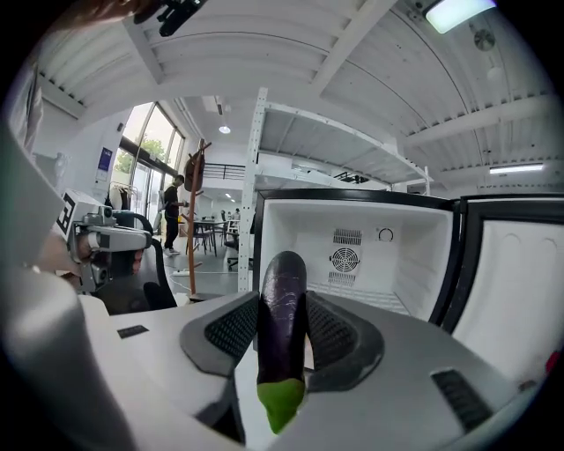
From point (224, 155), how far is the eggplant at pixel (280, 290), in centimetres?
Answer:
approx 726.3 cm
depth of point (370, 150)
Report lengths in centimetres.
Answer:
About 90.8 cm from the camera.
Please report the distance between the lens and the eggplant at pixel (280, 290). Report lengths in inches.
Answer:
Looks like 3.9 in.
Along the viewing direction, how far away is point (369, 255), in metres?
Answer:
Depth: 0.374 m.
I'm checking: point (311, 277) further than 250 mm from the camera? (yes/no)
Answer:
Yes
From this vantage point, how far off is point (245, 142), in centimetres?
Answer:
It's about 560.3 cm away.
